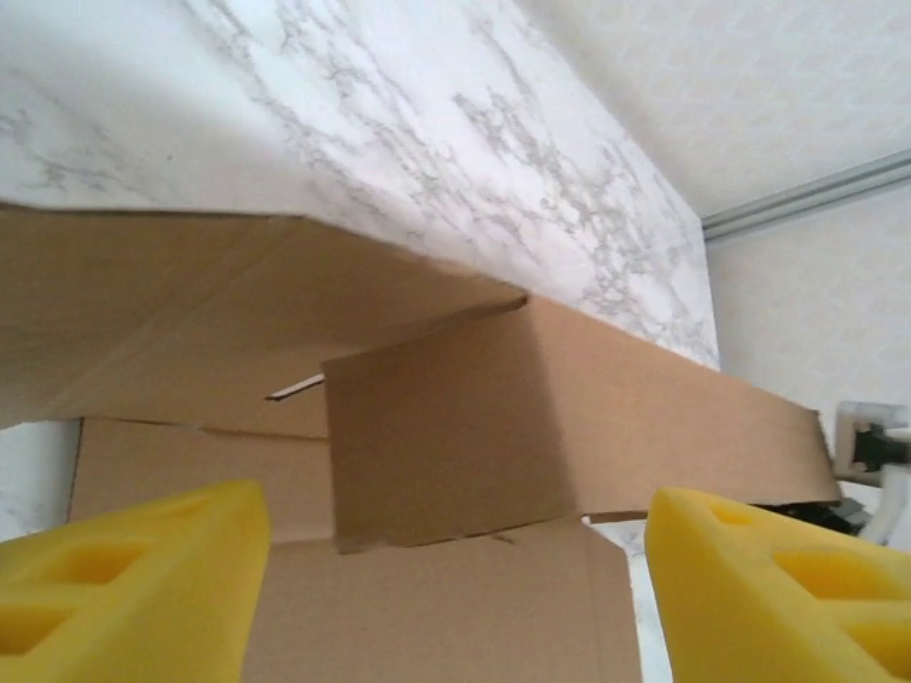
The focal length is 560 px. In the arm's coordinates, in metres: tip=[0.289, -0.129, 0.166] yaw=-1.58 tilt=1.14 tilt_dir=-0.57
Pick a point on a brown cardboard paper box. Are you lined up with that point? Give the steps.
Brown cardboard paper box: at (494, 416)
Going straight down, the gripper lands at: (121, 524)
Error right in the picture: about 0.019 m
Error up in the picture: about 0.021 m
Picture right, in the arm's axes = (cos(yaw), sin(yaw)) = (cos(-1.58), sin(-1.58)) = (-0.009, -1.000)
Picture up, in the arm's axes = (-sin(yaw), cos(yaw)) = (1.000, -0.009)
Move = error right * picture right + error up * picture up = 0.019 * (-0.009, -1.000) + 0.021 * (1.000, -0.009) = (0.021, -0.019) m
Goal = tip + move = (0.289, -0.129) + (0.021, -0.019) = (0.310, -0.148) m
Distance to move = sqrt(0.021^2 + (-0.019)^2) = 0.028 m
Lined up (within 0.02 m)? 0.028 >= 0.02, so no
